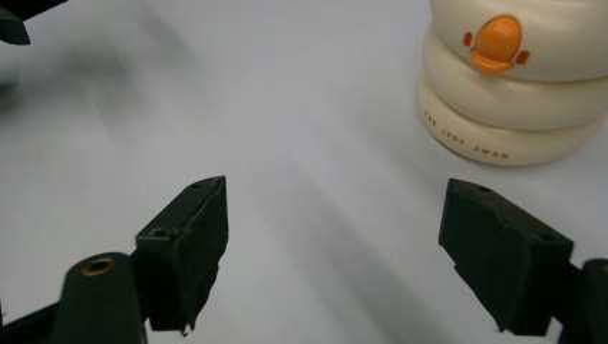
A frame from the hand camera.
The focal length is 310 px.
Which object, the surface at (541, 201) or the holder at (511, 93), has more distance to the camera? Reply in plain English.
Answer:
The surface at (541, 201) is deeper.
Determine the distance from the holder at (511, 93) to the surface at (349, 116). Answer in inches. A rough figure will do. Reply in plain English.
Answer:
About 4 inches.
depth from camera for the surface at (324, 155)
Answer in inches. A rough figure will do. Reply in plain English.
Answer:
Maybe 9 inches.
How far are the surface at (46, 131) and the surface at (324, 155) from each other (inches)? A rough figure will do. Reply in plain English.
Answer:
11 inches or so.
what depth is the surface at (495, 112) at
Answer in inches. A rough figure will do. Reply in plain English.
Answer:
About 6 inches.
Depth estimate for the surface at (396, 63), please. Answer in inches. A rough figure will do. Reply in plain English.
Answer:
Looks like 10 inches.
From where the camera is, is the surface at (46, 131) the more distant one compared to the surface at (53, 277)? (Y/N)
Answer:
Y
Depth of the surface at (349, 116) from the viewer (inches)? A rough figure will do. Reply in plain English.
Answer:
I'd estimate 9 inches.
